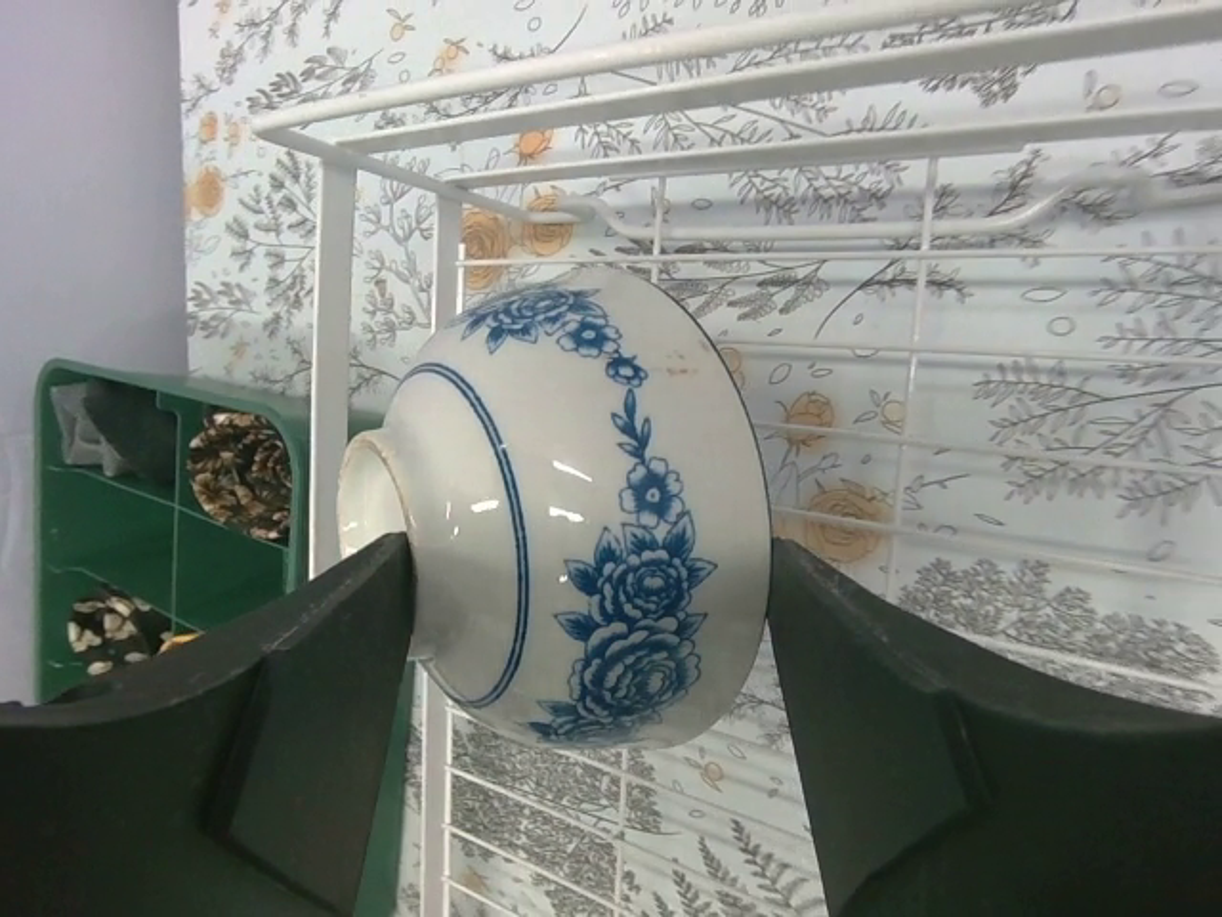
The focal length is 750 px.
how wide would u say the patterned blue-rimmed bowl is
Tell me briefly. About 7.6 centimeters across.
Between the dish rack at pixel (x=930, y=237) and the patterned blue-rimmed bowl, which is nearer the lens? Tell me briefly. the patterned blue-rimmed bowl
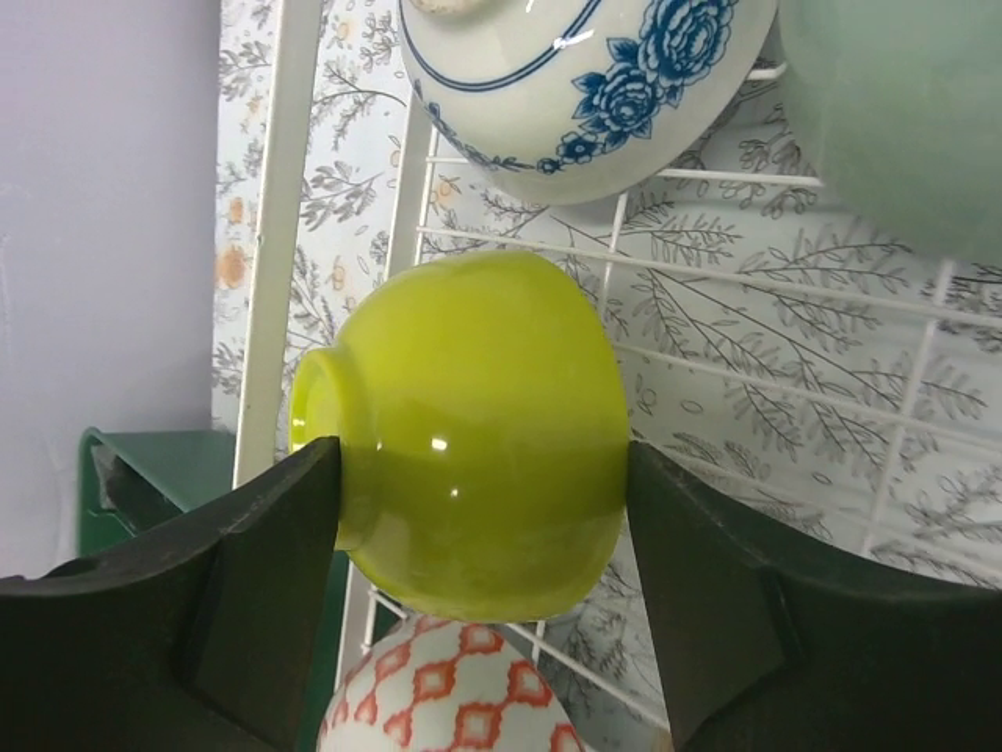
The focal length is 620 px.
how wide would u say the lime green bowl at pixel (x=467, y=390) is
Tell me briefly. About 8.9 centimeters across.
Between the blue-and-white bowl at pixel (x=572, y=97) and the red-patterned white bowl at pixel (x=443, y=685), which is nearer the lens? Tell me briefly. the blue-and-white bowl
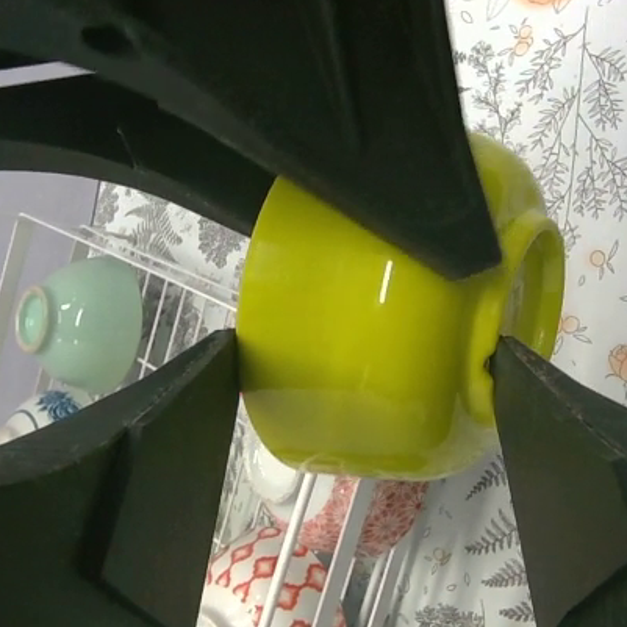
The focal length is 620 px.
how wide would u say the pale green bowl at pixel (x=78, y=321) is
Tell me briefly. About 10.0 centimeters across.
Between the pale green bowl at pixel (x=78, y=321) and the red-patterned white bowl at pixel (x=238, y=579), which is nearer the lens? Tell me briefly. the red-patterned white bowl
